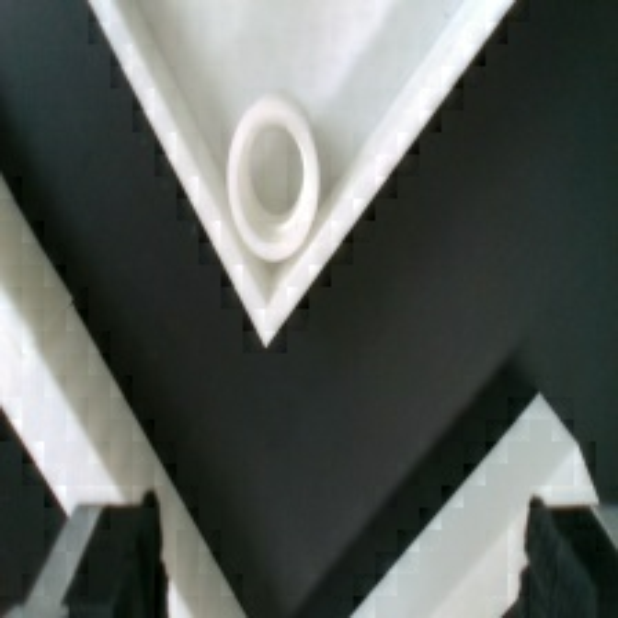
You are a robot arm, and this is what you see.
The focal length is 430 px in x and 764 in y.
### Report the depth value at pixel (191, 431). (Unit: m) Reply in plain English.
0.202m or so.

### what is distance of pixel (467, 205) to the camera
(Unit: m) Reply in plain English.
About 0.190m.

### Pixel (412, 70) is less than 0.4m from camera, true?
Yes.

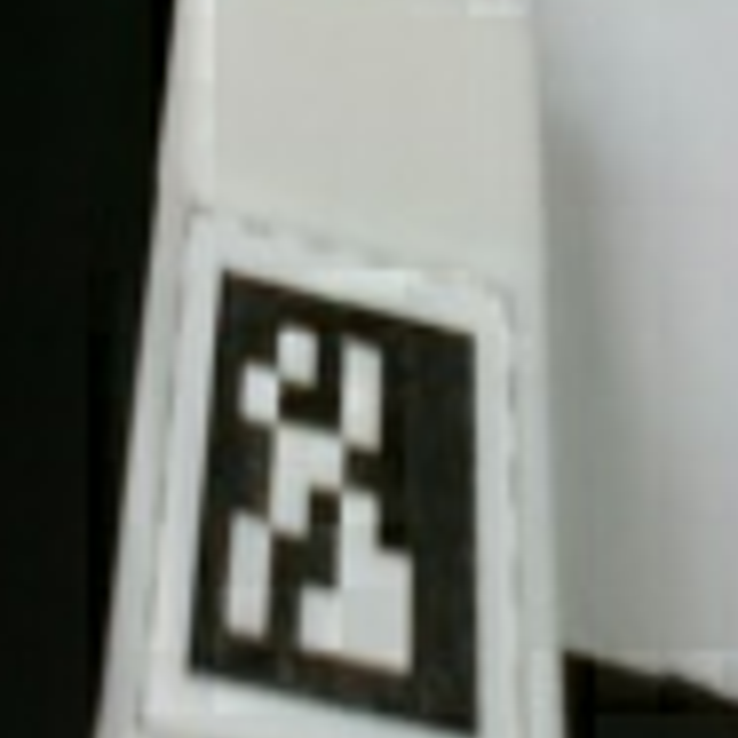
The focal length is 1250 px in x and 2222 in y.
### Report the depth value at pixel (170, 281). (Unit: m) Reply in plain English.
0.092m or so.

### what is distance of pixel (384, 218) to the camera
(Unit: m) Reply in plain English.
About 0.098m.

### Pixel (265, 376) is less than 0.15m from camera, true?
Yes.

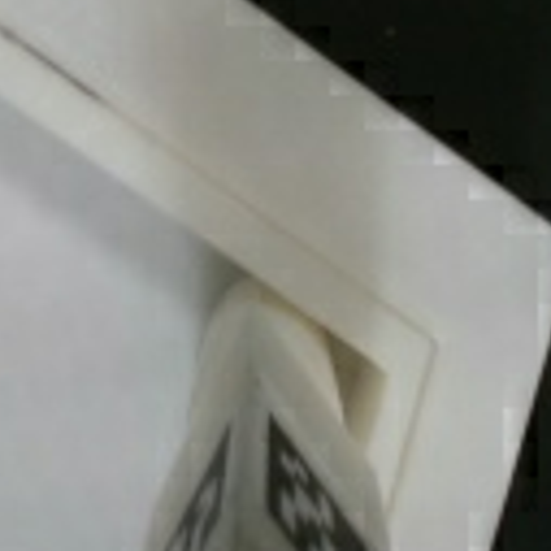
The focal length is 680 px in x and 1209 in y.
### Report the depth value at pixel (470, 483). (Unit: m) Reply in plain English.
0.143m or so.

### what is distance of pixel (54, 509) to the camera
(Unit: m) Reply in plain English.
About 0.170m.

### Pixel (427, 314) is less than 0.06m from camera, true?
No.

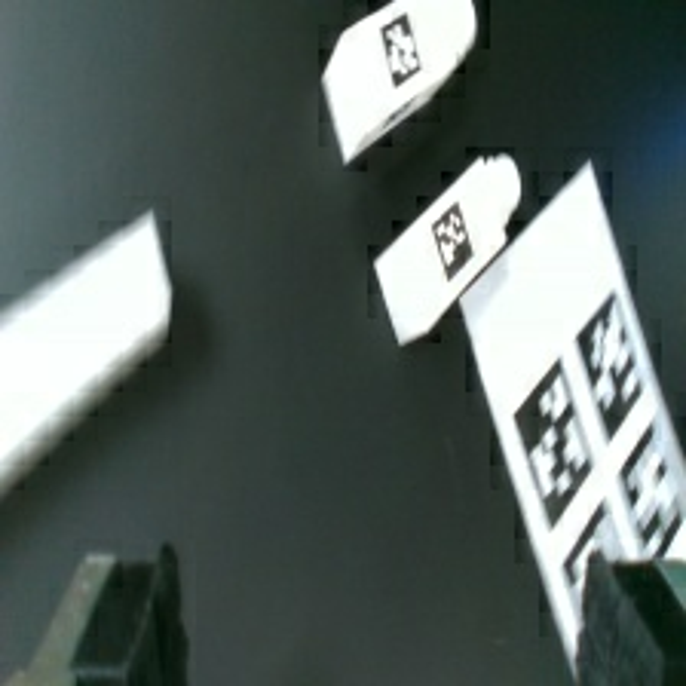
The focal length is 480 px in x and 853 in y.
### Report the depth value at pixel (565, 647). (Unit: m) Reply in plain English.
0.301m or so.

### what is distance of pixel (62, 243) to the camera
(Unit: m) Reply in plain English.
About 0.218m.

### Pixel (26, 552) is less than 0.34m from camera, true?
Yes.

